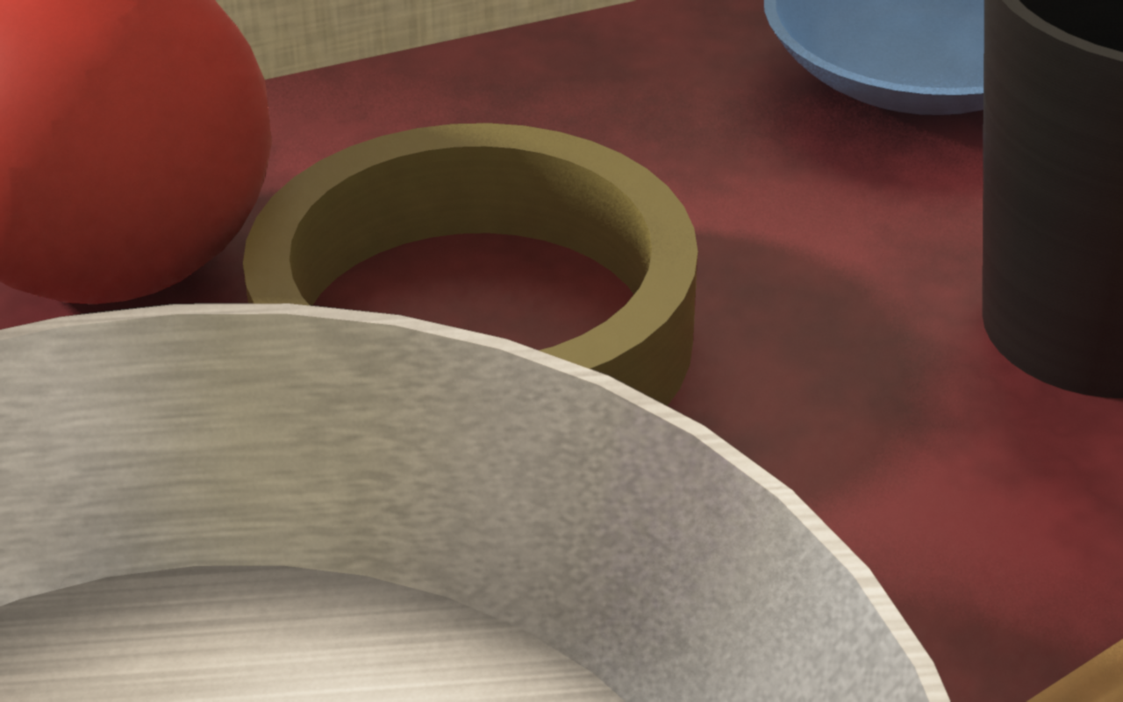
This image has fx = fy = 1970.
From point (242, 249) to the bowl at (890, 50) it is 17.9 centimetres.
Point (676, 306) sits 39.7 centimetres from the camera.
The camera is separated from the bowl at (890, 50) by 51.4 centimetres.
